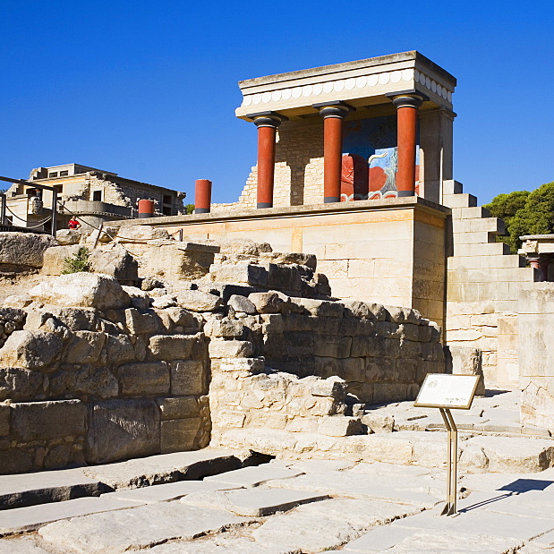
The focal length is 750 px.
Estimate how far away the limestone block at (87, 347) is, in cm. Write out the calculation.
Opposite edges: (62, 360), (106, 334)
Real span ~ 43.3 cm
Apparent span = sqrt((106 - 62)**2 + (360 - 334)**2) = 51 px
Depth = focal length * real span / apparent span = 750 * 43.3 / 51 = 636.8 cm
